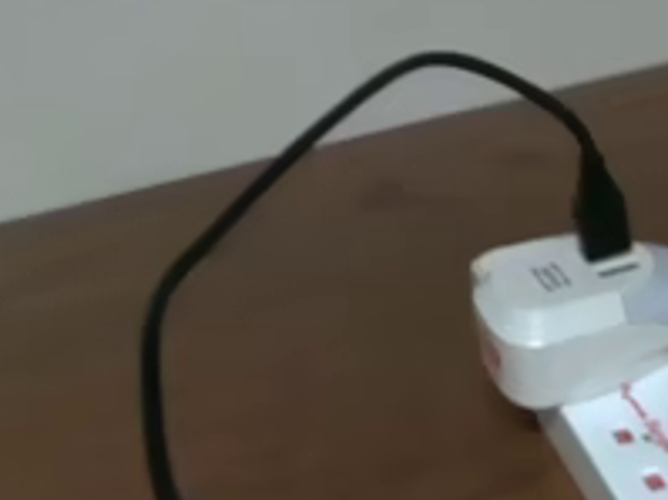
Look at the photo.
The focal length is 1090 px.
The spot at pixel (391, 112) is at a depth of 61.8 cm.
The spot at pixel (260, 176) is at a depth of 58.6 cm.
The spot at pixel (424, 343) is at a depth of 43.2 cm.
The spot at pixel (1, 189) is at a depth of 60.2 cm.
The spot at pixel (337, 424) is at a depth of 40.0 cm.
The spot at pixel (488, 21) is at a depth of 59.9 cm.
